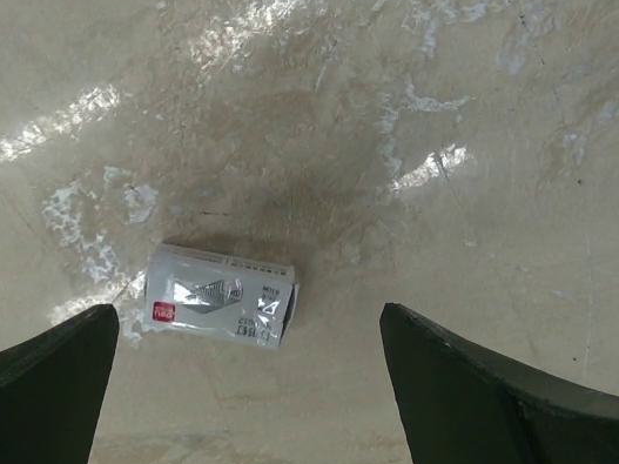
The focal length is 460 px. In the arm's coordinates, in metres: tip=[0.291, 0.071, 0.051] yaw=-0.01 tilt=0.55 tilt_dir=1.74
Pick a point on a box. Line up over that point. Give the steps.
Box: pixel (221, 296)
Going straight down, the gripper lands at: (255, 286)
Gap right in the picture ~ -0.013 m
Gap up in the picture ~ -0.004 m
Picture right, in the arm's axes = (cos(yaw), sin(yaw)) = (cos(-0.01), sin(-0.01)) = (1.000, -0.010)
Picture up, in the arm's axes = (-sin(yaw), cos(yaw)) = (0.010, 1.000)
Move = gap right * picture right + gap up * picture up = -0.013 * (1.000, -0.010) + (-0.004) * (0.010, 1.000) = (-0.013, -0.004) m
Goal = tip + move = (0.291, 0.071) + (-0.013, -0.004) = (0.278, 0.067) m
Length of the move = sqrt((-0.013)**2 + (-0.004)**2) = 0.014 m
Already lined up (within 0.02 m)? 0.014 < 0.02, so yes
